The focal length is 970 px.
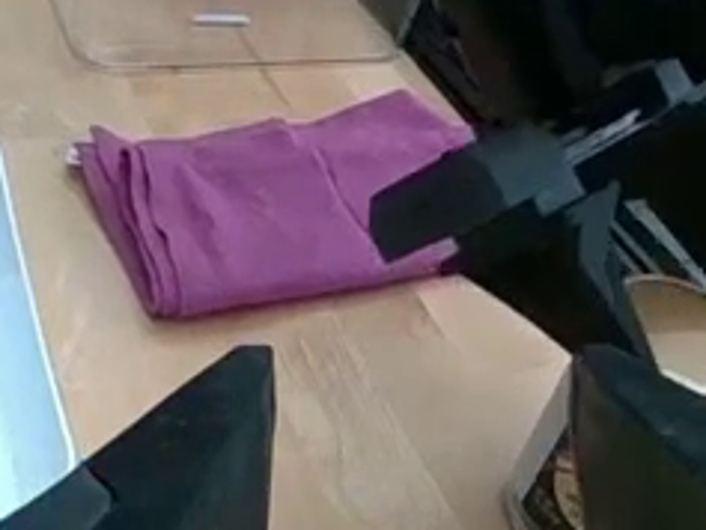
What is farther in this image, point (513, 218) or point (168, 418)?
point (513, 218)

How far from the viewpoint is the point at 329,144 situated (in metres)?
0.545

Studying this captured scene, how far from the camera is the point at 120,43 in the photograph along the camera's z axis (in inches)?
22.84

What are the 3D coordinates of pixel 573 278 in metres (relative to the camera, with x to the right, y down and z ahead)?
(0.066, 0.004, 0.292)

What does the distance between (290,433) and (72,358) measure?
0.097 meters

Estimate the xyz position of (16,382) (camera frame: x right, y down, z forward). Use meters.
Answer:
(-0.127, 0.044, 0.361)

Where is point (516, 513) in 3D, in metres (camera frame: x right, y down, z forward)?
(0.066, 0.100, 0.399)

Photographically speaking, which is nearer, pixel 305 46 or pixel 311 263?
pixel 311 263

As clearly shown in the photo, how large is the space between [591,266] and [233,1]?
1.199 feet

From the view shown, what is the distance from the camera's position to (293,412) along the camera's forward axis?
41.5 centimetres

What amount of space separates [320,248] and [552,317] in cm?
19.1

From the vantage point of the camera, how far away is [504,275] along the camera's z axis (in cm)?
30.7

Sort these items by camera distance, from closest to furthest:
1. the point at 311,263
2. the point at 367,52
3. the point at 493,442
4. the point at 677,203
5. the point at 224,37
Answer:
the point at 677,203, the point at 493,442, the point at 311,263, the point at 224,37, the point at 367,52

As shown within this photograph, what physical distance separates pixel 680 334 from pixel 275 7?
0.356 metres

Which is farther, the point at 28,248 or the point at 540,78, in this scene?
the point at 28,248

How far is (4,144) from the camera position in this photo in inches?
19.83

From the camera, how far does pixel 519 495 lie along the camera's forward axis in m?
0.401

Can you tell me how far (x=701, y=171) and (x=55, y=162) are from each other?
323 mm

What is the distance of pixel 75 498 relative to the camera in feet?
0.228

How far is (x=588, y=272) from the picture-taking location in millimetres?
288

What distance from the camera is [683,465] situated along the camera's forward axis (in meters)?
0.078

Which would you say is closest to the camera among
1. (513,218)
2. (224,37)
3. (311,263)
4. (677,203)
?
(513,218)

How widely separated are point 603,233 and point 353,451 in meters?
0.165
